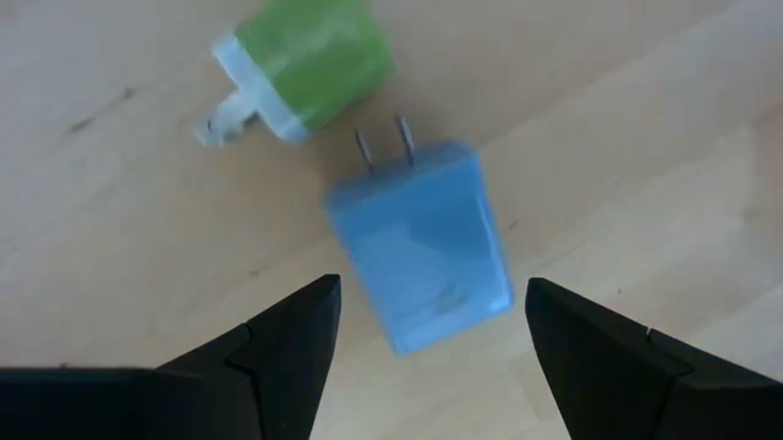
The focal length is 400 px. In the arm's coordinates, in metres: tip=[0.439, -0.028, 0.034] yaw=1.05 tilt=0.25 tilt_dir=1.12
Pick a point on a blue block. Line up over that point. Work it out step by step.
Blue block: pixel (411, 218)
Spot straight below the gripper: (422, 278)
Error right in the picture ≈ -0.004 m
Error up in the picture ≈ 0.019 m
Picture right, in the arm's axes = (cos(yaw), sin(yaw)) = (cos(1.05), sin(1.05)) = (0.498, 0.867)
Picture up, in the arm's axes = (-sin(yaw), cos(yaw)) = (-0.867, 0.498)
Move = error right * picture right + error up * picture up = -0.004 * (0.498, 0.867) + 0.019 * (-0.867, 0.498) = (-0.018, 0.006) m
New position = tip + move = (0.439, -0.028) + (-0.018, 0.006) = (0.421, -0.022) m
Distance to move = sqrt((-0.018)^2 + 0.006^2) = 0.019 m
Lined up before moving (within 0.02 m)? 0.019 < 0.02, so yes
